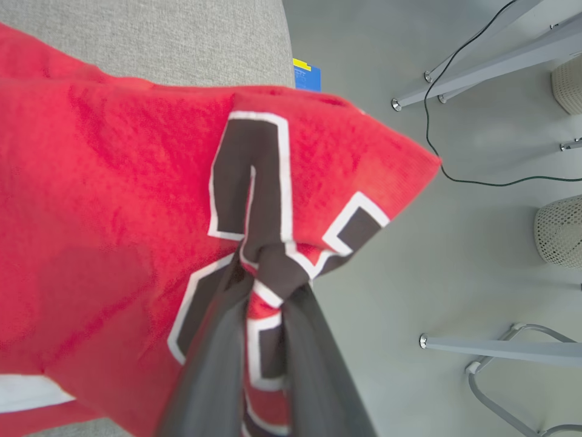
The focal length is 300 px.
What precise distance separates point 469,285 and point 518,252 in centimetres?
31.5

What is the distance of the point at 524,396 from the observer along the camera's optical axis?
3.805 ft

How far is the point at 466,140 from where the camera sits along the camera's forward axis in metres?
1.180

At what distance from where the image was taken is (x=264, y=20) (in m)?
0.246

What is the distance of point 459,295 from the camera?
44.03 inches

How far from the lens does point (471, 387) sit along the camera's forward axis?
3.496 ft

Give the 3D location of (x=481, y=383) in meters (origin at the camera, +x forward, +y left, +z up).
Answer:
(1.074, -0.646, -0.561)

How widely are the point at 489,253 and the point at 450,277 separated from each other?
235 mm

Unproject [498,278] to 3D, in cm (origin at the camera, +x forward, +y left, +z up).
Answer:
(122.5, -78.9, -23.1)

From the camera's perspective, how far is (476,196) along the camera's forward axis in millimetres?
1181

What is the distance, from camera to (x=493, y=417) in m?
1.167

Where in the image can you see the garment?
(47,213)

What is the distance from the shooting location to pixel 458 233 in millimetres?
1117

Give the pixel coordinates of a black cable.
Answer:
(473, 182)
